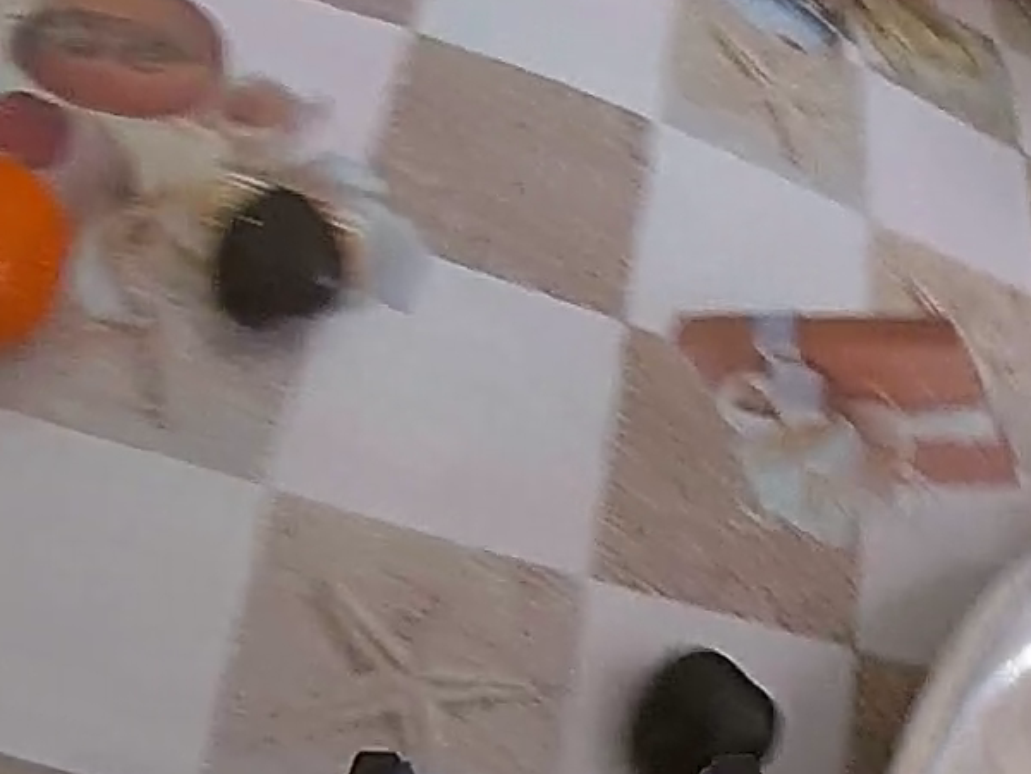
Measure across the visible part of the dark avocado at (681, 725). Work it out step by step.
True size ≈ 2.9 cm
Opposite edges: (623, 753), (761, 688)
Size in pixels = sqrt((761 - 623)^2 + (753 - 688)^2) = 153 px
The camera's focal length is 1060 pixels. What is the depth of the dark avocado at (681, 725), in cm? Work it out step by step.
Depth = focal length * true size / size in pixels = 1060 * 2.9 / 153 = 20.1 cm
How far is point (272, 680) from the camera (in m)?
0.19
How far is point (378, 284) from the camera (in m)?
0.22
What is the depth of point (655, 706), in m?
0.20
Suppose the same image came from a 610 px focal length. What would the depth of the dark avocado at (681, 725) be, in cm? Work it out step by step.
Depth = focal length * true size / size in pixels = 610 * 2.9 / 153 = 11.6 cm
